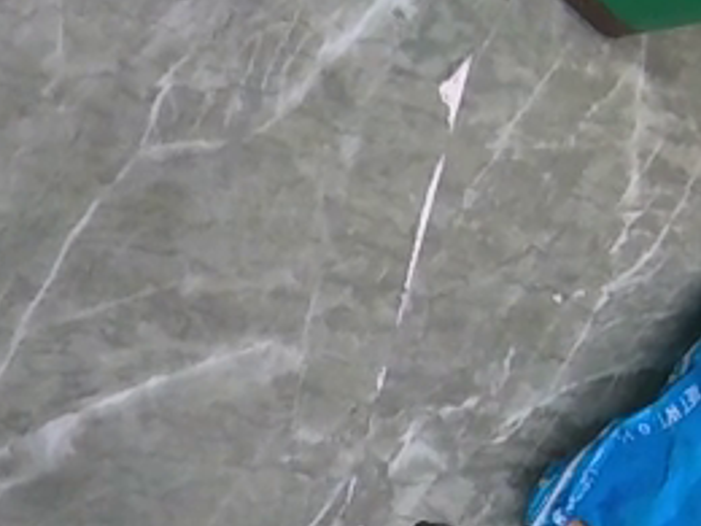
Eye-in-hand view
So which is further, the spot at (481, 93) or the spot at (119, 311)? the spot at (481, 93)
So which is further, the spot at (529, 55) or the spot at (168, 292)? the spot at (529, 55)
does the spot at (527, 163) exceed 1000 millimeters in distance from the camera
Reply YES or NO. NO
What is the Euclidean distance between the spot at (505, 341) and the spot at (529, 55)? 105 millimeters
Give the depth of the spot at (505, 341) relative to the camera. 415 millimeters
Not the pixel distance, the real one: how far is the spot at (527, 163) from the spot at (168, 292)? 153 millimeters
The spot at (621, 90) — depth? 445 millimeters
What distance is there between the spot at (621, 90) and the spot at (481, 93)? 67 millimeters
